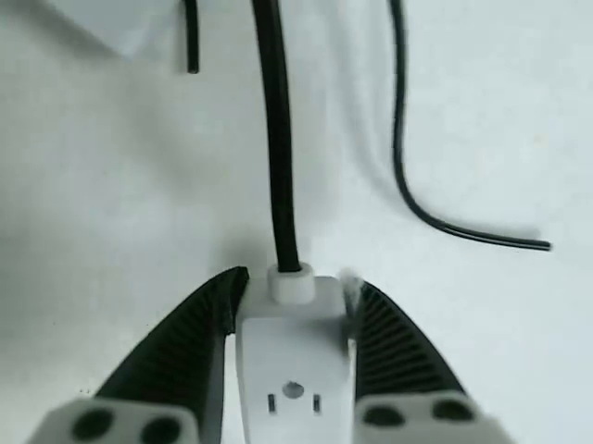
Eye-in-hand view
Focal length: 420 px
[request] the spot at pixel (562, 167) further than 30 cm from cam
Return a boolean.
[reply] False
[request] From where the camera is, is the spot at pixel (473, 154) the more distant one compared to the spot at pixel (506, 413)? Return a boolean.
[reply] False
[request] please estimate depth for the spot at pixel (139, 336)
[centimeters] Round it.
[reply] 16 cm
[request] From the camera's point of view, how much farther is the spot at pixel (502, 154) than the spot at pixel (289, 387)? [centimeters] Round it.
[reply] 3 cm
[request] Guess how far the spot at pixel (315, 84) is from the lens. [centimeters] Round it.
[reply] 14 cm
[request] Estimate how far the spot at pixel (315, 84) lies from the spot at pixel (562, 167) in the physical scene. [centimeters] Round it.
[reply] 10 cm
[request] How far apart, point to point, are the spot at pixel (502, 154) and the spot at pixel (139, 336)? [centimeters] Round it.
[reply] 15 cm
